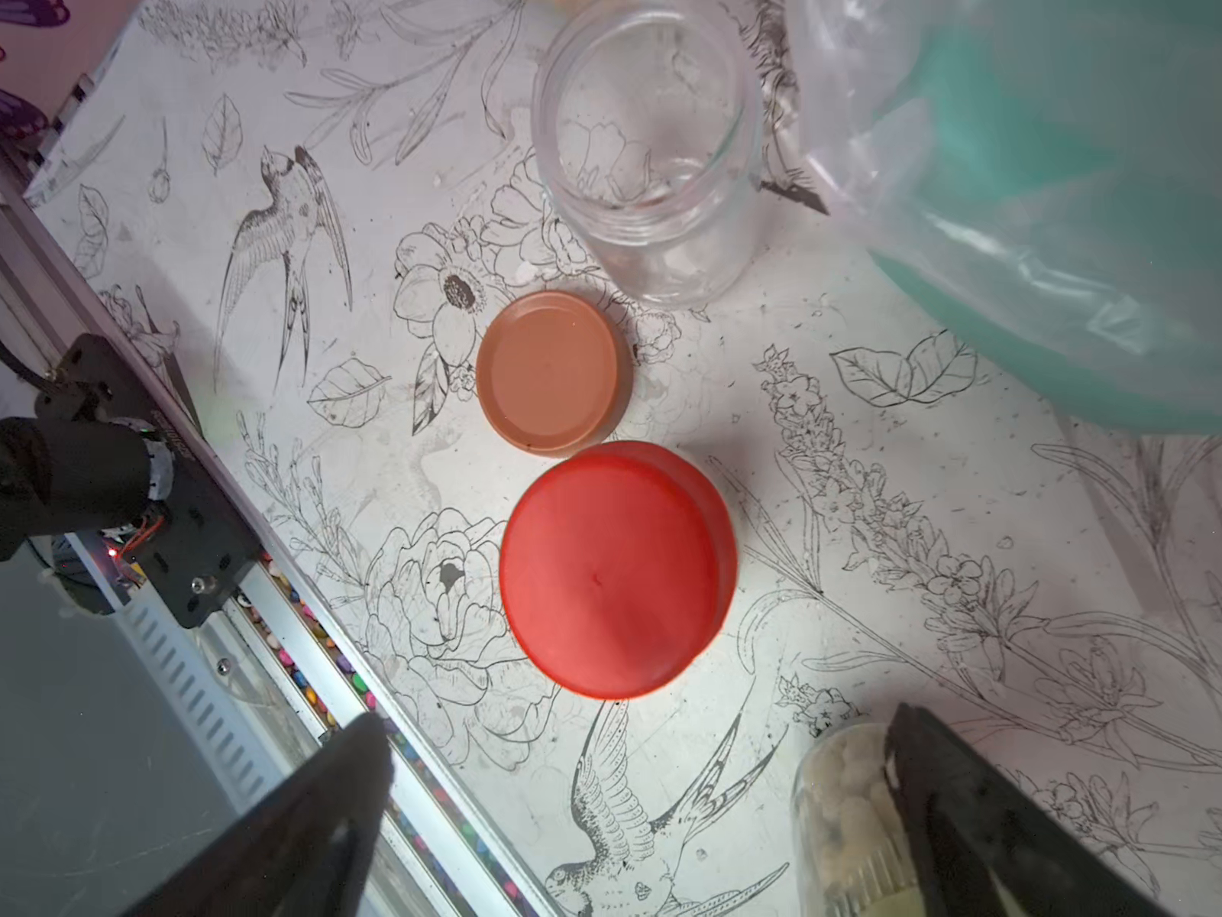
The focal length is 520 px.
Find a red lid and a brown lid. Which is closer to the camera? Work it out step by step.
Red lid: at (618, 555), depth: about 14.3 cm
Brown lid: at (552, 351), depth: about 27.0 cm
Compare the depths: 14.3 < 27.0
Closer: red lid
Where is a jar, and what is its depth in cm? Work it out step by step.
Location: (648, 103)
Edges: (536, 153), (760, 153)
Size in pixels = 760 - 536 = 224 px
Real size: about 8.2 cm
Depth = focal length * real size / size in pixels = 520 * 8.2 / 224 = 19.0 cm
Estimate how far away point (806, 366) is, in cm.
25.9
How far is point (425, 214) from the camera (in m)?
0.309
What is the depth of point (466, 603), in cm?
29.6
